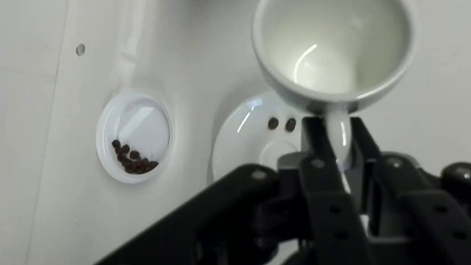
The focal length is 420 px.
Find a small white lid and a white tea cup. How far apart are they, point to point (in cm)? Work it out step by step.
Small white lid: at (134, 122), depth ≈ 43.8 cm
White tea cup: at (333, 19), depth ≈ 18.3 cm
Offset across the image ≈ 17.4 cm
Depth offset = 43.8 - 18.3 = 25.5 cm
Straight-line distance = sqrt(offset across the image^2 + depth offset^2) = sqrt(17.4^2 + 25.5^2) = 30.9 cm
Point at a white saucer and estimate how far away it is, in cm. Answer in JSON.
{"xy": [248, 144], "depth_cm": 38.1}
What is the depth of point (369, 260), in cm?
7.9
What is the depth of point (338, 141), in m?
0.147
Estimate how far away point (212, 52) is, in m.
0.414
